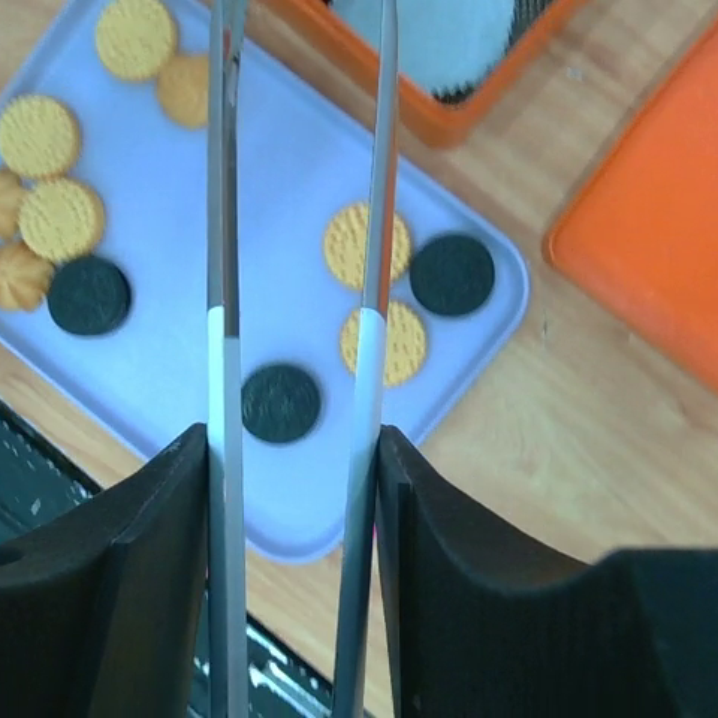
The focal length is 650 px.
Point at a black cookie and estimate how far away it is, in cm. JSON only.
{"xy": [87, 298], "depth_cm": 36.4}
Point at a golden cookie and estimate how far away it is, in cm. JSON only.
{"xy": [39, 130], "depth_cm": 36.2}
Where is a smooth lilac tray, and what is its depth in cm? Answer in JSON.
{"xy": [130, 373], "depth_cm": 37.6}
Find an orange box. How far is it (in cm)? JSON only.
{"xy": [440, 123], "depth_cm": 31.0}
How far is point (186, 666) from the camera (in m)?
0.106
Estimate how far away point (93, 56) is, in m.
0.367
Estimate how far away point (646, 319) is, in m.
0.349
